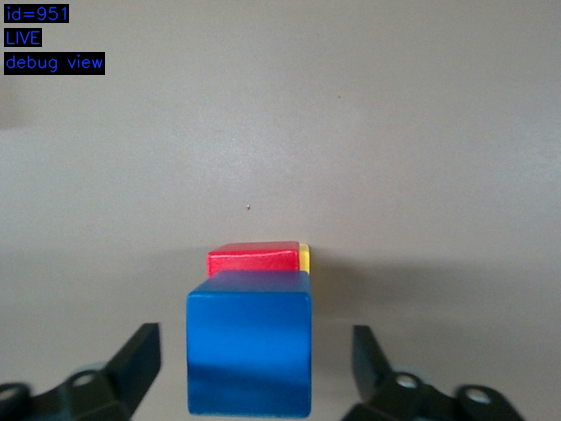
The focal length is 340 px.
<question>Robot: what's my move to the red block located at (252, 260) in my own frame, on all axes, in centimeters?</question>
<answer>left: 0.6 centimetres, up: 3.0 centimetres and forward: 2.9 centimetres</answer>
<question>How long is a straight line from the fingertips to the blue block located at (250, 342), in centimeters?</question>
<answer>about 2.8 centimetres</answer>
